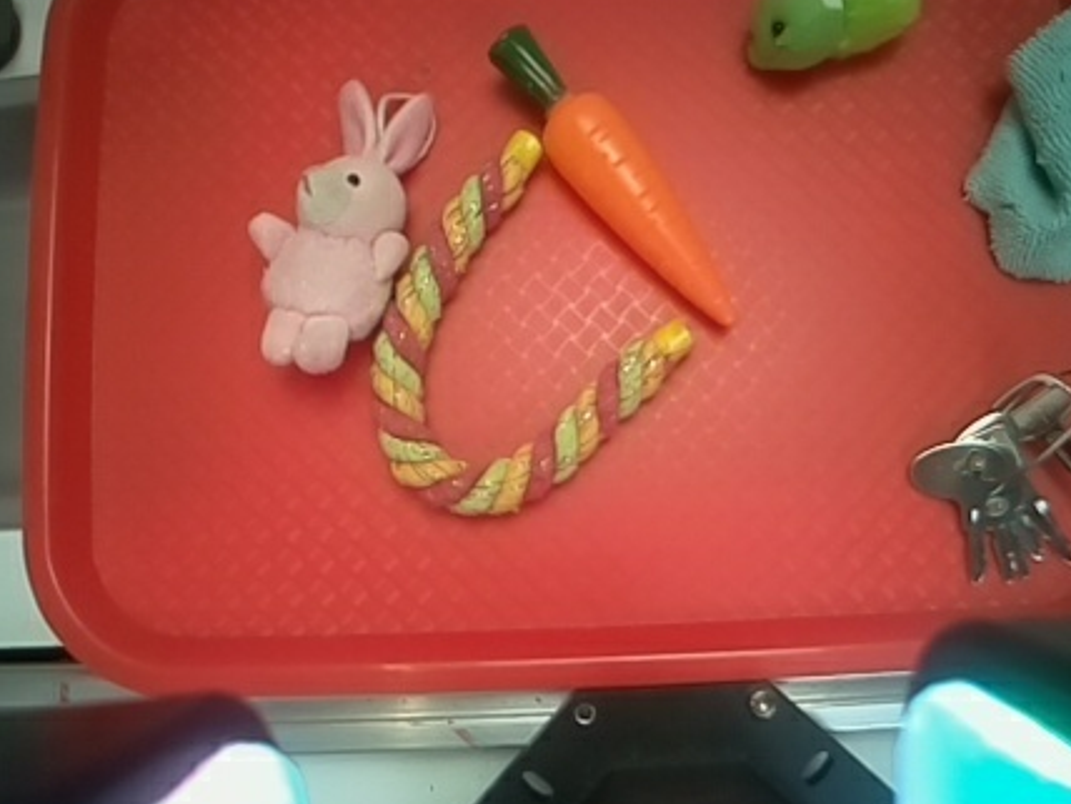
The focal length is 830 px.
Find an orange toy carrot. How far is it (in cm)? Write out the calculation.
Pixel: (631, 199)
Edges: (495, 41), (732, 299)
Span in pixels = √((732 - 495)² + (299 - 41)²) = 350 px
Actual span ≈ 12.4 cm
Distance = focal length · actual span / span in pixels = 830 · 12.4 / 350 = 29.4 cm
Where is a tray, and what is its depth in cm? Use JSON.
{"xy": [228, 567], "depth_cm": 29.1}
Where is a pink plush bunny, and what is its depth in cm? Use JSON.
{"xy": [331, 231], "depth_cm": 27.5}
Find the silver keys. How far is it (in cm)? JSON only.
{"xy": [1007, 479], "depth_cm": 28.7}
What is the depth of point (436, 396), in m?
0.30
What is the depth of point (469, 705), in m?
0.29
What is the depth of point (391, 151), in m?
0.29
